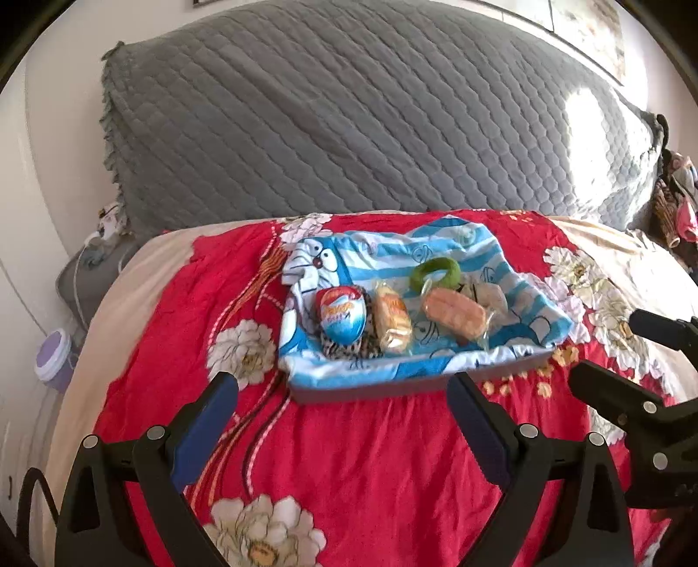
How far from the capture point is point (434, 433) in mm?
230

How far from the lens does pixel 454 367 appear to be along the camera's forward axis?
239 millimetres

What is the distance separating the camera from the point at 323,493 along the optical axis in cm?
19.8

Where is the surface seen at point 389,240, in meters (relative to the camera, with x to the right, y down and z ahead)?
(0.068, -0.086, 0.405)

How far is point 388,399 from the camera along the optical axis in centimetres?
26.6

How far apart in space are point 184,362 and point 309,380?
178 mm

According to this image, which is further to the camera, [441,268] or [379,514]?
[441,268]

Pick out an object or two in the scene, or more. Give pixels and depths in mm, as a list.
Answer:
- bed (349, 480): 206 mm

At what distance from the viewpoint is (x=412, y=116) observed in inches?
19.06

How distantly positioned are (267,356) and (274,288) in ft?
0.357

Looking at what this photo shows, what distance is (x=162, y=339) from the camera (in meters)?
0.305

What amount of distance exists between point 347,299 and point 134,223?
0.743m

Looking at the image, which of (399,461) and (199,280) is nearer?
(399,461)

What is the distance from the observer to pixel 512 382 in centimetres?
25.3

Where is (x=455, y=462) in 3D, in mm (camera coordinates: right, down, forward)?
(103, 156, 204)

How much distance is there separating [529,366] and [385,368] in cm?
17.7

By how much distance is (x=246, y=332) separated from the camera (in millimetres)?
324
